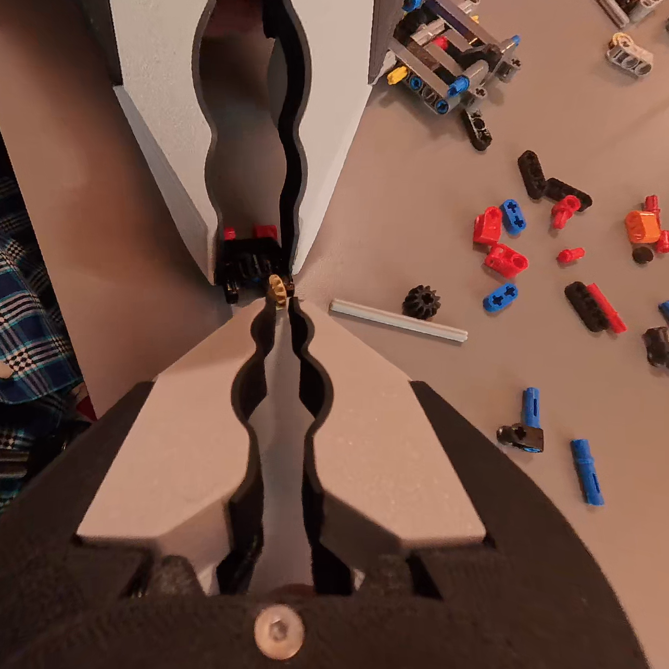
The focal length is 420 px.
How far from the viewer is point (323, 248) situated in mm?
171

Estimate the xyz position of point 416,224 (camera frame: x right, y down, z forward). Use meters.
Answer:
(0.032, -0.047, 0.187)

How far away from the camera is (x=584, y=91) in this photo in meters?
0.240

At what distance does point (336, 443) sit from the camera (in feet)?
0.260

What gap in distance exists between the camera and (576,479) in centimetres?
17.3

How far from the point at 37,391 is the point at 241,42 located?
6.83 inches

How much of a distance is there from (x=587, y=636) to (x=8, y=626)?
73 mm

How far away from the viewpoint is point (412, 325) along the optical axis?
0.550 feet

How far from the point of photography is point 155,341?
5.58 inches

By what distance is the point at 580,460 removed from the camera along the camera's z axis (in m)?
0.172

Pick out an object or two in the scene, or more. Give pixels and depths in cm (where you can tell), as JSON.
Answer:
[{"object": "small tan gear", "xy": [276, 288]}, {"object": "partly built model", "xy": [450, 59], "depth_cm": 20.3}, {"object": "sub-assembly", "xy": [250, 261], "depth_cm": 14.9}, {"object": "black gear", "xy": [421, 302], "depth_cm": 16.7}, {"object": "grey axle", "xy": [398, 321], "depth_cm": 16.7}]

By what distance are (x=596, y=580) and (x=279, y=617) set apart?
0.147ft

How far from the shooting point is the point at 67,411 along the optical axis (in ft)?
0.515

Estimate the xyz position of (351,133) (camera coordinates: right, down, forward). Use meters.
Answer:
(0.003, -0.064, 0.135)
